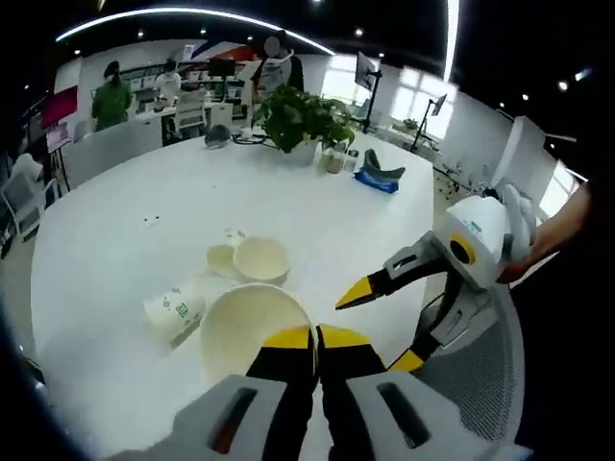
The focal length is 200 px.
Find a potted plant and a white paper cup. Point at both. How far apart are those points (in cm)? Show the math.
Potted plant: pixel (298, 119), depth ≈ 61.9 cm
White paper cup: pixel (259, 258), depth ≈ 24.8 cm
Difference in the image plane ≈ 41.4 cm
Depth difference = 61.9 − 24.8 = 37.1 cm
Distance = √(difference in the image plane² + depth difference²) = √(41.4² + 37.1²) = 55.6 cm
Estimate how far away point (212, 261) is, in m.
0.31
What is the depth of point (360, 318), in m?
0.32
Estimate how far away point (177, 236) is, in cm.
37.3
